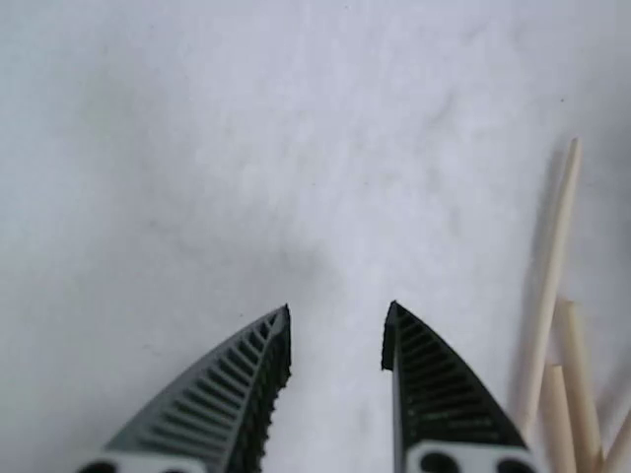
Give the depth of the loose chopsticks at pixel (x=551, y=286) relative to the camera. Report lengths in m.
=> It's roughly 0.152 m from the lens.
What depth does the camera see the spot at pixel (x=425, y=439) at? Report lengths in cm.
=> It's about 7.8 cm away.
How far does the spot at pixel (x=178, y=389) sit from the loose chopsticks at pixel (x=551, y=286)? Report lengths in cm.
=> Around 12.4 cm, point to point.
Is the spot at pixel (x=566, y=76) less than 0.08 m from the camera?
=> No.
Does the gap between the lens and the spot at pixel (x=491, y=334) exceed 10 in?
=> No.
